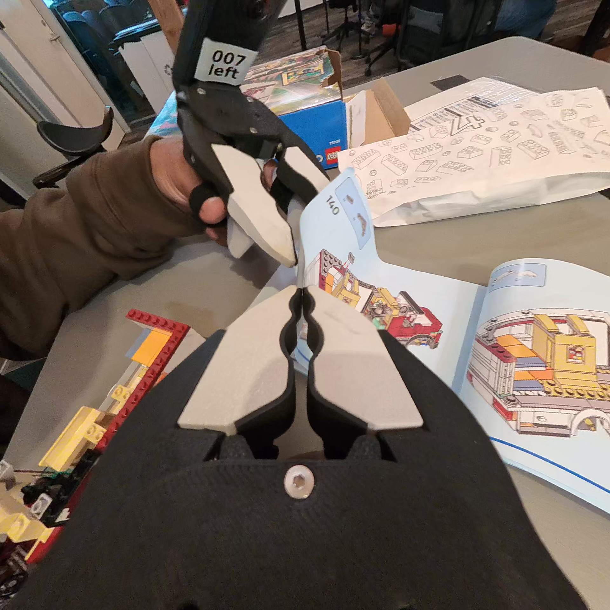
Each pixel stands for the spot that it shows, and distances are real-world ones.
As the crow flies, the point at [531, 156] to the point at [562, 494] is 25.5 cm.
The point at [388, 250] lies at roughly 25.3 cm from the camera.
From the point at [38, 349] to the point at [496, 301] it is 46.2 cm.
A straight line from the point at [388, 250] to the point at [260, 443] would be 22.4 cm long.
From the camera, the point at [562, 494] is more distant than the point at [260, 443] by 6.4 cm.
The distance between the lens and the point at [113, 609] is 3.6 cm.
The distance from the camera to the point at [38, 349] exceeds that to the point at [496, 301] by 13.8 cm.
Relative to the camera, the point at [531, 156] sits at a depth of 22.5 cm.
